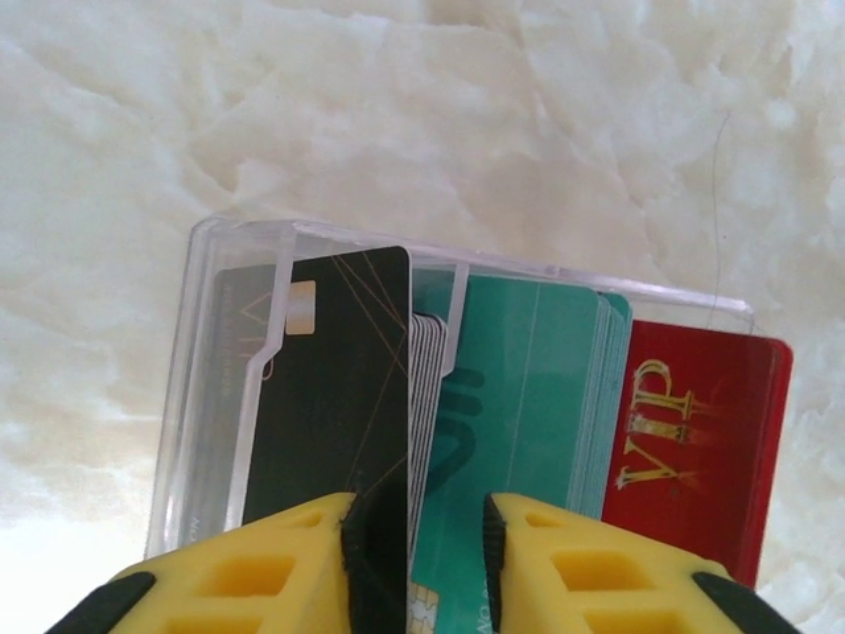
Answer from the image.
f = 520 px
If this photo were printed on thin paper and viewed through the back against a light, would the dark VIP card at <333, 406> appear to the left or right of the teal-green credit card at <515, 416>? right
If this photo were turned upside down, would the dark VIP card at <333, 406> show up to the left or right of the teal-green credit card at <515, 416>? right
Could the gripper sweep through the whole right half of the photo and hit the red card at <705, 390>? yes
